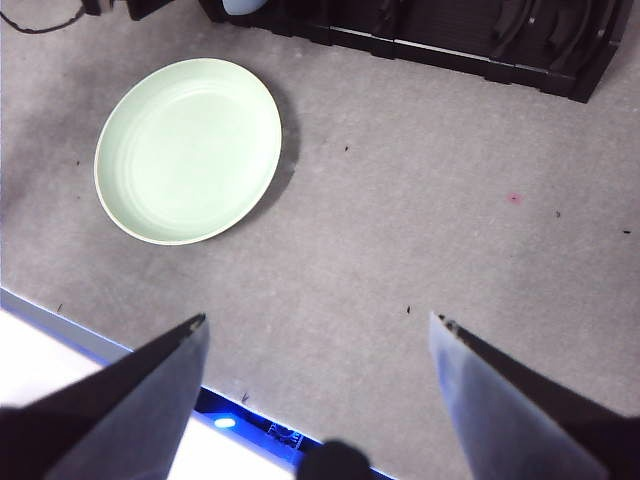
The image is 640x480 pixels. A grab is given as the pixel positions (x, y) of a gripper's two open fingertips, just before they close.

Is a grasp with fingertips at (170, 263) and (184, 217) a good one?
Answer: Yes

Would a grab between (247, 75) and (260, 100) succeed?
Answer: No

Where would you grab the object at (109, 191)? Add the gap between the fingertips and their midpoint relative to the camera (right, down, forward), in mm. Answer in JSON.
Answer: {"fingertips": [[242, 100], [264, 75]], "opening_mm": 34, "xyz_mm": [-77, -156, 466]}

